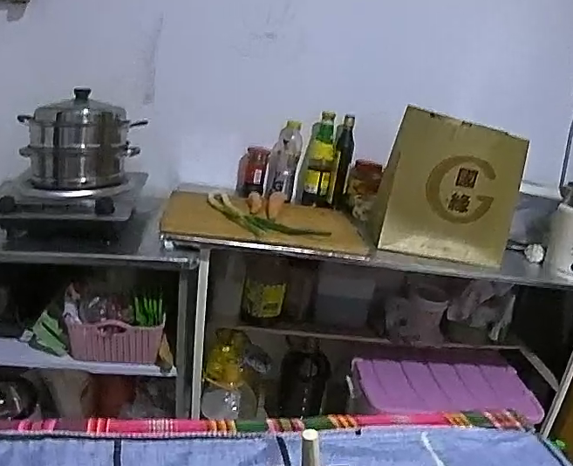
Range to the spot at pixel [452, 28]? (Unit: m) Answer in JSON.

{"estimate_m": 1.46}

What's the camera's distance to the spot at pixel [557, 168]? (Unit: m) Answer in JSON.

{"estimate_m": 1.62}

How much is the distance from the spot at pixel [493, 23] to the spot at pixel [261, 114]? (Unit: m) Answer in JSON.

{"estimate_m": 0.75}

